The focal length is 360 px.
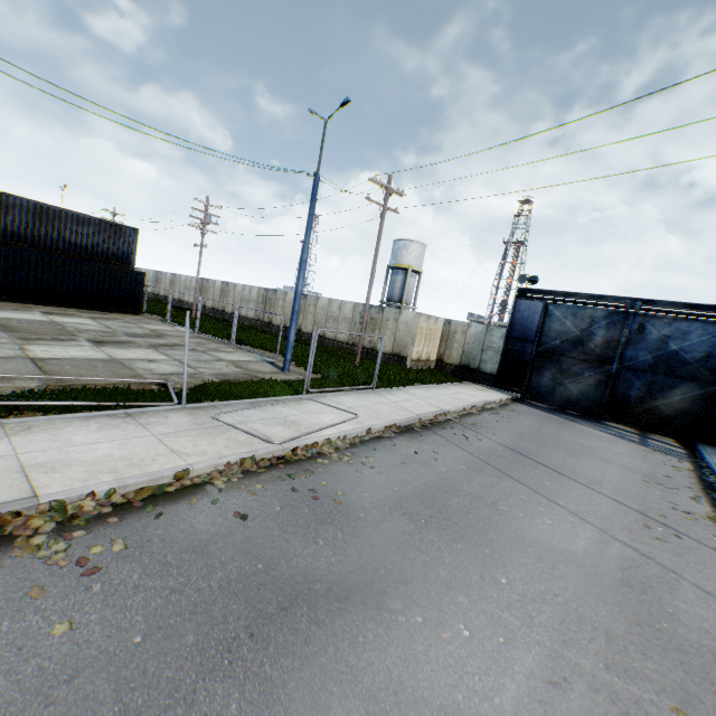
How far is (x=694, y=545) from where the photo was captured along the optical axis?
6.62m

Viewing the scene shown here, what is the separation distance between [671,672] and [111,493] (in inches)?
268

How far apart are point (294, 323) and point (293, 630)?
1173cm

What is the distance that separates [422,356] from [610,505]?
15328 mm

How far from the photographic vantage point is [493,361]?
71.5 ft

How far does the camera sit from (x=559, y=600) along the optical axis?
4488 millimetres

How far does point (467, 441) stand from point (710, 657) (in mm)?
6532

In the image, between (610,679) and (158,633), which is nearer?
(158,633)

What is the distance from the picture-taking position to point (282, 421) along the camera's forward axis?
860 centimetres

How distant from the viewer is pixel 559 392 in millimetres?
19625

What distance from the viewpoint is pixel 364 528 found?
523cm

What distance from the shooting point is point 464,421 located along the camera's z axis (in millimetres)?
12797

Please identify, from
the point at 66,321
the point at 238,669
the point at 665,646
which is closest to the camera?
the point at 238,669

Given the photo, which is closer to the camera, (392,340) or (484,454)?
(484,454)

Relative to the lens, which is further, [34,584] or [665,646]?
[665,646]

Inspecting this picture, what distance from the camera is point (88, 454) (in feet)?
17.9

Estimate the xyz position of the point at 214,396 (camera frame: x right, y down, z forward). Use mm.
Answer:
(-3934, 1056, 9797)

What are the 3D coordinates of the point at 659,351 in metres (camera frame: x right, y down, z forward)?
(14.36, -0.29, 17.05)

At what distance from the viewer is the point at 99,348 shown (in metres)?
12.6

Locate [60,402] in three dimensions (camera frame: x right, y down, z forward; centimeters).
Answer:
(-597, 89, 720)

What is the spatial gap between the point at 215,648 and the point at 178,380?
28.0ft

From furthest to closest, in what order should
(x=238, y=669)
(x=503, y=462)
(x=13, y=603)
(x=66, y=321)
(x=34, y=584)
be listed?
(x=66, y=321), (x=503, y=462), (x=34, y=584), (x=13, y=603), (x=238, y=669)

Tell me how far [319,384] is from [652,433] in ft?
53.4
